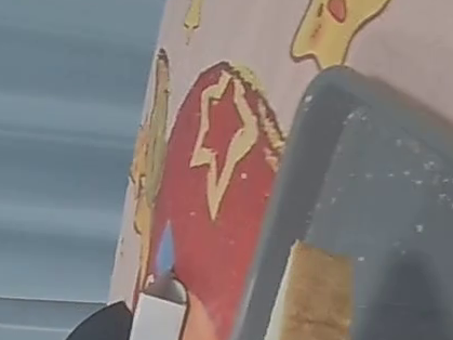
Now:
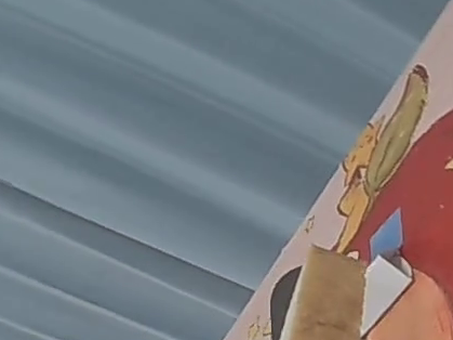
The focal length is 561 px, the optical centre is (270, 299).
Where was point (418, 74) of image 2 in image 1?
[162, 58]
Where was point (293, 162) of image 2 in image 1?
[125, 168]
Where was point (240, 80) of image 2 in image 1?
[40, 106]
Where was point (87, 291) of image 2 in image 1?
out of view
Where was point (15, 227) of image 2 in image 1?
out of view
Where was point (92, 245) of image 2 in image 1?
out of view
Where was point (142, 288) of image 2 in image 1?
out of view
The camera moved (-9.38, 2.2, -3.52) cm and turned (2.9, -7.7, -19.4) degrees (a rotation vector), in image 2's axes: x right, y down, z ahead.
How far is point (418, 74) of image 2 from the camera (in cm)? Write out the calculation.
Same point in image 1: (162, 58)
Lens distortion: too large to triangulate
Depth ≈ 46.0 cm
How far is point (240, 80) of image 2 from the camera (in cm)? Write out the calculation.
Same point in image 1: (40, 106)
Lens distortion: too large to triangulate
Depth ≈ 98.2 cm
